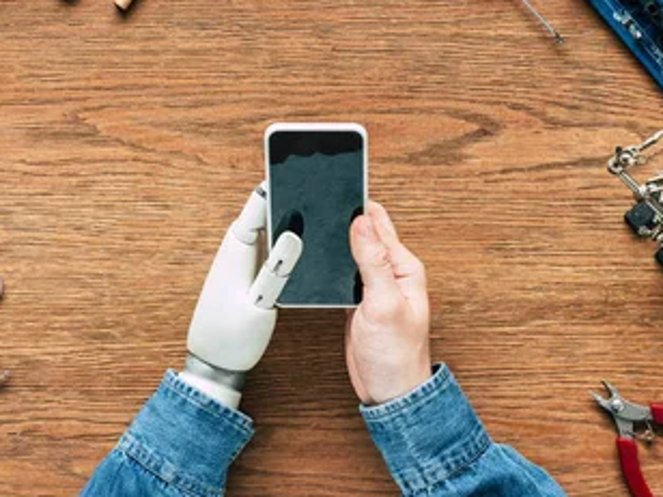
Query: What's the actual width across the smartphone near x=317, y=207?
Result: Probably around 0.068 m.
Query: How long is it, the smartphone near x=317, y=207?
Result: 0.131 m.
